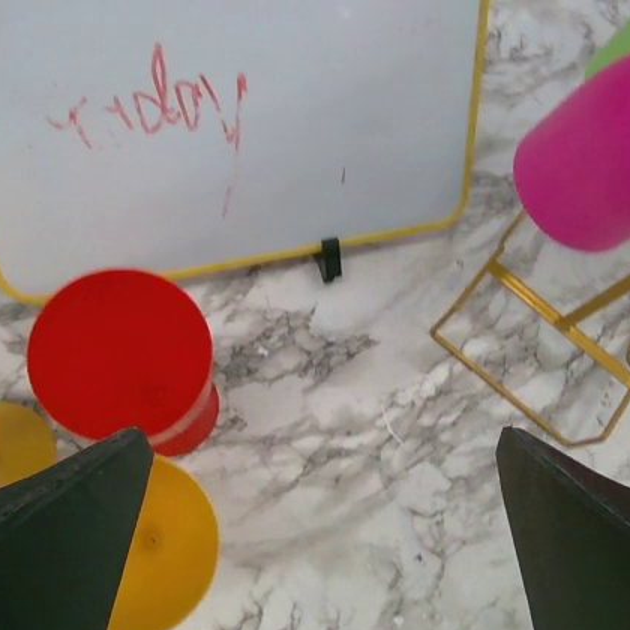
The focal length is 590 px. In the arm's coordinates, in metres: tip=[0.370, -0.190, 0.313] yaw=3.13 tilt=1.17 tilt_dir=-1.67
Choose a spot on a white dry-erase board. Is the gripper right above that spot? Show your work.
White dry-erase board: at (176, 138)
Going straight down, the gripper lands at: (260, 507)
Error right in the image ≈ -0.069 m
Error up in the image ≈ 0.220 m
Image right, in the arm's axes = (cos(yaw), sin(yaw)) = (cos(3.13), sin(3.13)) = (-1.000, 0.012)
Image up, in the arm's axes = (-sin(yaw), cos(yaw)) = (-0.012, -1.000)
Move = error right × image right + error up × image up = -0.069 × (-1.000, 0.012) + 0.220 × (-0.012, -1.000) = (0.066, -0.221) m
New position = tip + move = (0.370, -0.190) + (0.066, -0.221) = (0.436, -0.411) m
Distance to move = √(0.066² + (-0.221)²) = 0.231 m
Lined up (within 0.02 m)? 0.231 ≥ 0.02, so no
